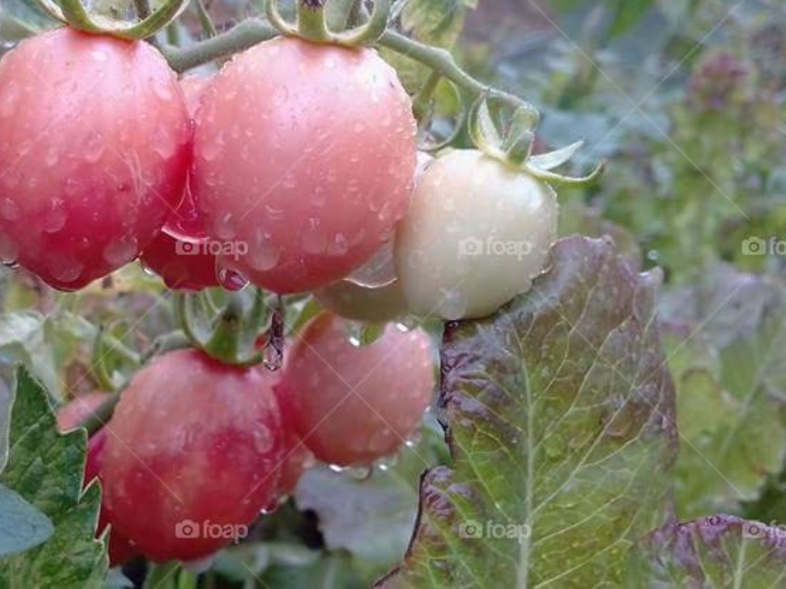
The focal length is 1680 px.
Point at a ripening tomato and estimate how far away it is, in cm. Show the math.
Location: (77, 153)
Edges: (48, 283), (105, 37)
Size in the image = √((105 − 48)² + (283 − 37)²) = 253 px
Physical size ≈ 5.0 cm
Distance from the camera = focal length × physical size / size in the image = 1680 × 5.0 / 253 = 33.2 cm
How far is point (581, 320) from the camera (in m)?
0.37
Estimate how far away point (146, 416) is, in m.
0.43
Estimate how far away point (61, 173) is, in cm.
33.2
